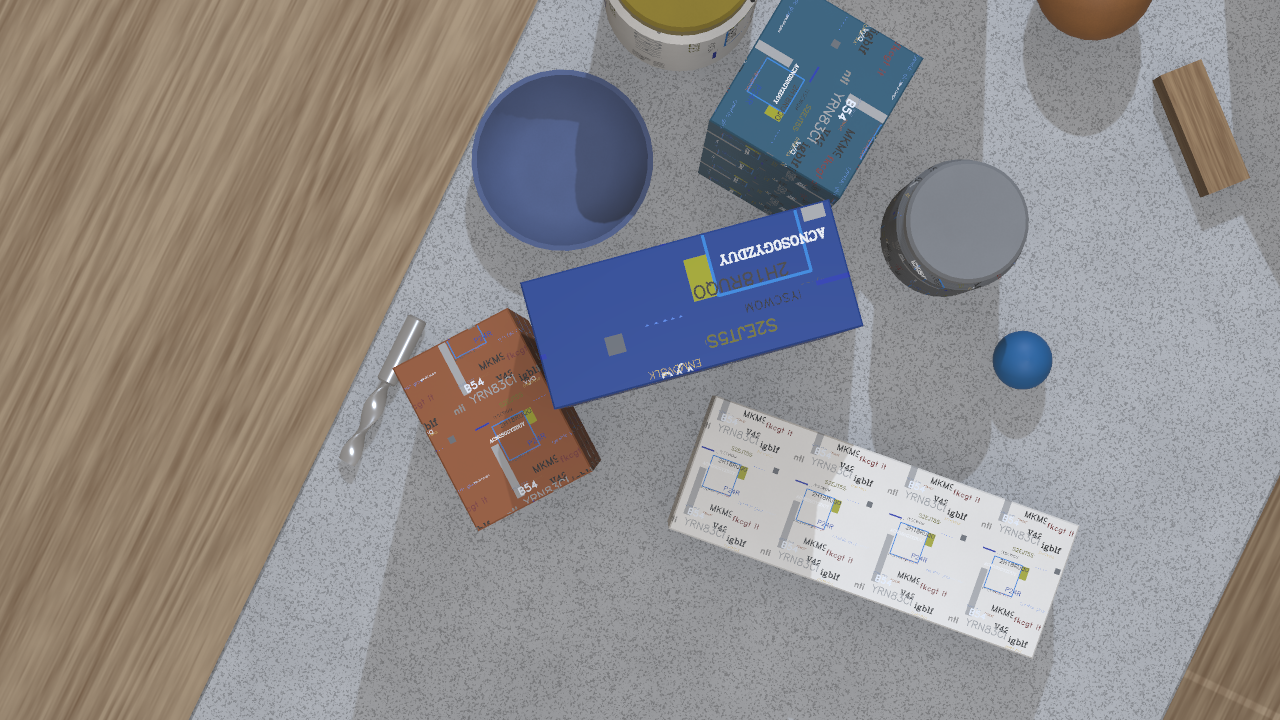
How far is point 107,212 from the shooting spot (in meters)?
1.83

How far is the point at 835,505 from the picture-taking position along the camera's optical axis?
1.03 m

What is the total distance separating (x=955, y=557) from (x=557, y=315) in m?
0.29

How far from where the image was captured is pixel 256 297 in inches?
72.00

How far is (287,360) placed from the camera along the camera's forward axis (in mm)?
1828

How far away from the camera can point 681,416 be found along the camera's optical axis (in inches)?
43.41

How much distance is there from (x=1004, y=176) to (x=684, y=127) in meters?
0.20

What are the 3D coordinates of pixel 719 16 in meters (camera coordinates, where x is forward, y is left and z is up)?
(0.996, -0.041, 0.179)

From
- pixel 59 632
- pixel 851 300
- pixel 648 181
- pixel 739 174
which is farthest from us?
pixel 59 632

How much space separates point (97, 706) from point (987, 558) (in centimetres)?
108.2

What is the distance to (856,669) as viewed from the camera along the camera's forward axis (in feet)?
3.61

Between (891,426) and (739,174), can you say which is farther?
(891,426)

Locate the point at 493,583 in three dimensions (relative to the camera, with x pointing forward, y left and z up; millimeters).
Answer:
(1102, 84, -129)

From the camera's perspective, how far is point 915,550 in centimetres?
103.3

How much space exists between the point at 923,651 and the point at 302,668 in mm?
358

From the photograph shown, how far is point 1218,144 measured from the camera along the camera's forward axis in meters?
1.08

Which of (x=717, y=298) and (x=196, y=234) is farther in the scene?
(x=196, y=234)
